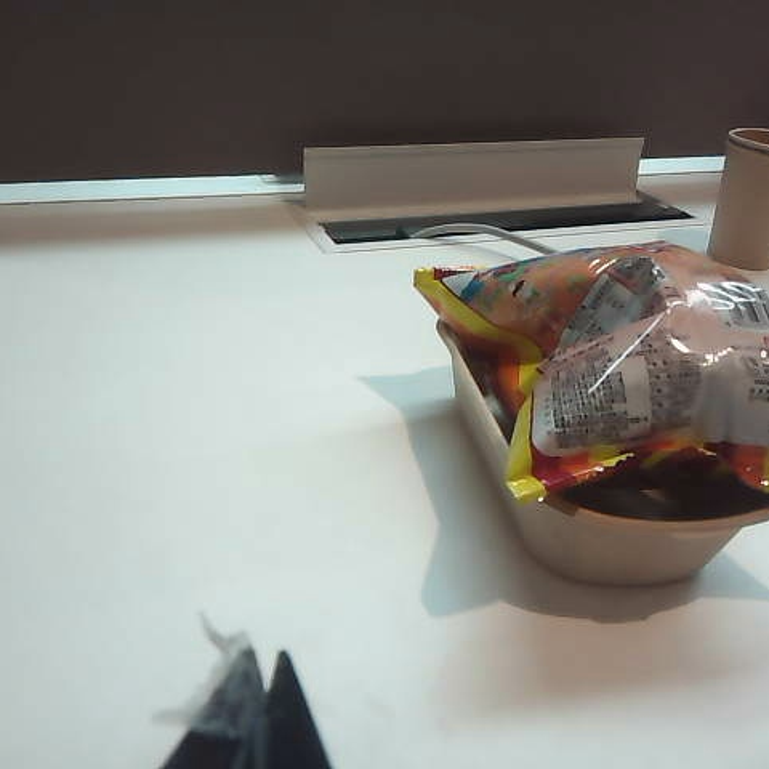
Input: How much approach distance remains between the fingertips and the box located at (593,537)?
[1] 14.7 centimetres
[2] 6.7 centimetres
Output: 1
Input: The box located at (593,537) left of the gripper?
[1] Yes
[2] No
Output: 2
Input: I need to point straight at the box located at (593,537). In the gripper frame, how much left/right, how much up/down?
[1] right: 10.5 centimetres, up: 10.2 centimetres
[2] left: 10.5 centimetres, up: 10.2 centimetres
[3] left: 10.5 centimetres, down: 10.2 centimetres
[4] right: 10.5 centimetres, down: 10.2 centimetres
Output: 4
